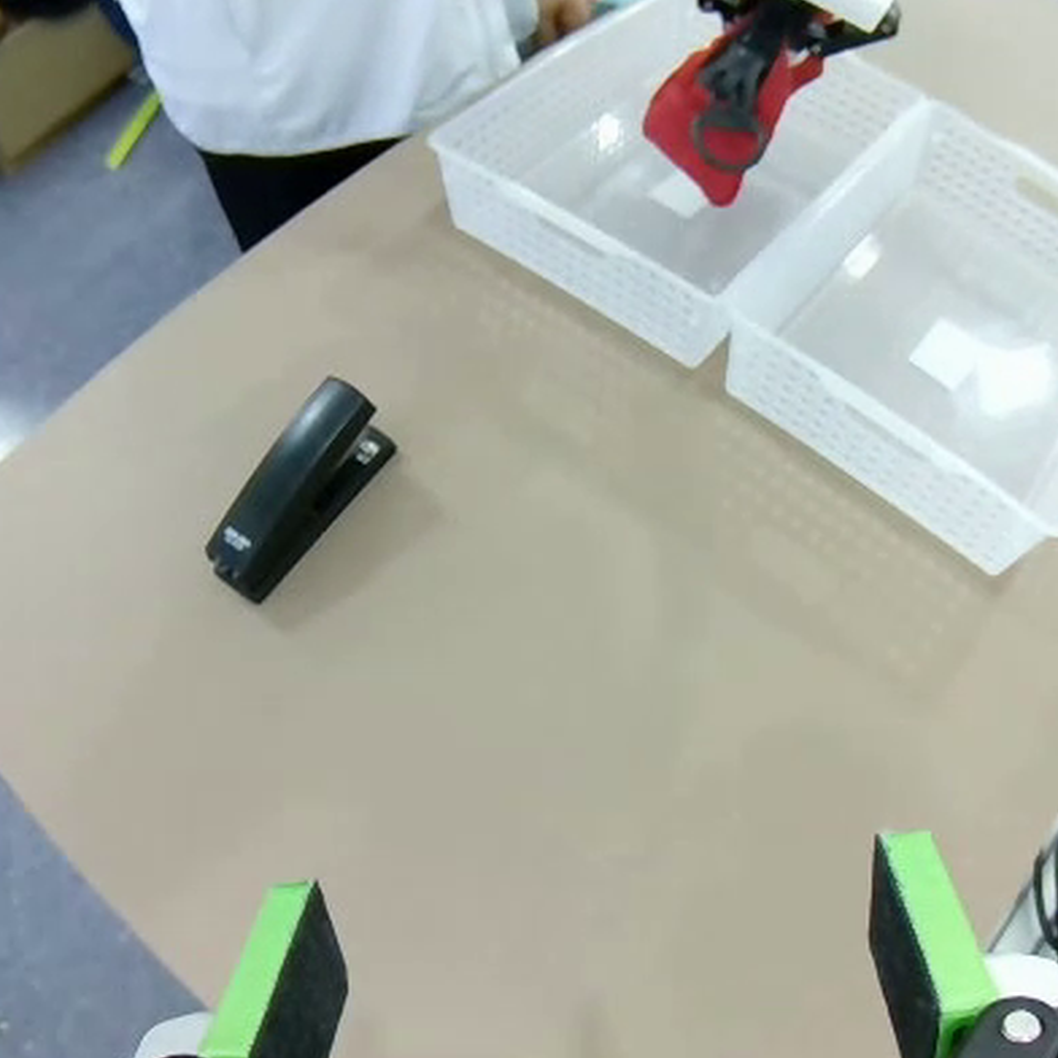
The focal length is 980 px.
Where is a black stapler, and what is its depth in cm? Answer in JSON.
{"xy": [327, 449], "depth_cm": 48.5}
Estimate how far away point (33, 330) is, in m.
1.768
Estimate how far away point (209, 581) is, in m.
0.513
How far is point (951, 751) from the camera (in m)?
0.471
